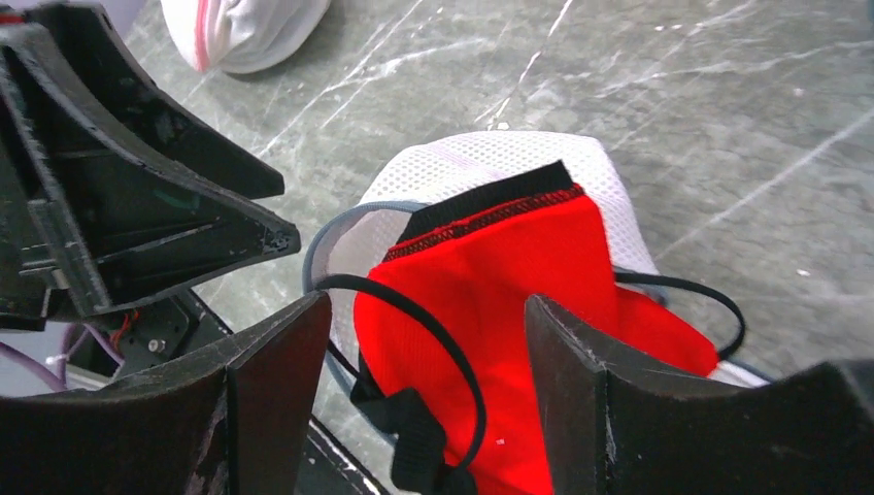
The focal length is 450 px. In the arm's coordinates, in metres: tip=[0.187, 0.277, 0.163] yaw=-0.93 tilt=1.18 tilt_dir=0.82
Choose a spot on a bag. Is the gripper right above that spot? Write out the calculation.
Bag: at (523, 231)
Going straight down, the gripper lands at: (478, 318)
Error right in the picture ≈ 0.025 m
Error up in the picture ≈ 0.031 m
Picture right, in the arm's axes = (cos(yaw), sin(yaw)) = (cos(-0.93), sin(-0.93)) = (0.598, -0.802)
Picture up, in the arm's axes = (-sin(yaw), cos(yaw)) = (0.802, 0.598)
Move = error right × picture right + error up × picture up = 0.025 × (0.598, -0.802) + 0.031 × (0.802, 0.598) = (0.040, -0.002) m
Goal = tip + move = (0.187, 0.277) + (0.040, -0.002) = (0.227, 0.275) m
Length of the move = √(0.040² + (-0.002)²) = 0.040 m
Lined up (within 0.02 m)? 0.040 ≥ 0.02, so no
